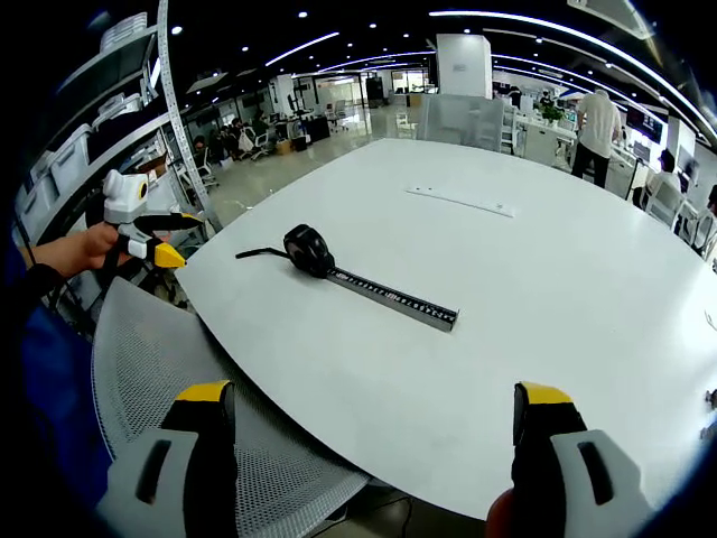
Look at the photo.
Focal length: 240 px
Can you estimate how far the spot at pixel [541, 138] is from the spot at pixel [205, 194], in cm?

Just about 350.4 cm.

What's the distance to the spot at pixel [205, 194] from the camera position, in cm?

That's 90.7 cm.

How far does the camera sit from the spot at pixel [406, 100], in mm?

It's roughly 5045 mm from the lens.

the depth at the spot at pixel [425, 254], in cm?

Close to 42.9 cm.

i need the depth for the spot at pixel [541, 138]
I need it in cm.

Around 205.2 cm.

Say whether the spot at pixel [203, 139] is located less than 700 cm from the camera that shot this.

Yes.

